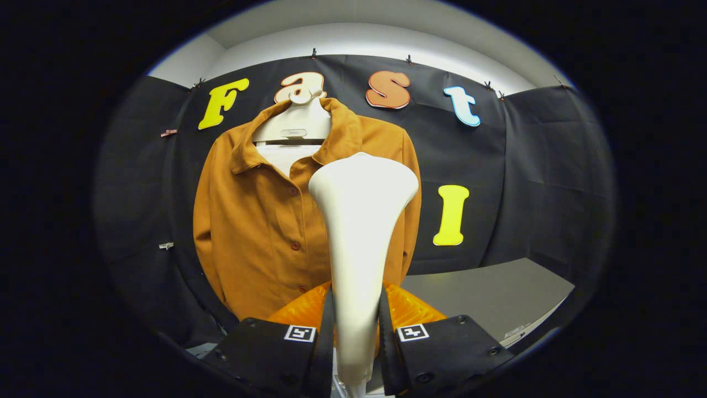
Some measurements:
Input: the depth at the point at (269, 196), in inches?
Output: 10.5
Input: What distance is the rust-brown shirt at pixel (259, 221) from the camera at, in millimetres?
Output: 272
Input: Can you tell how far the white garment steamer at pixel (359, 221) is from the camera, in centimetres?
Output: 11.8
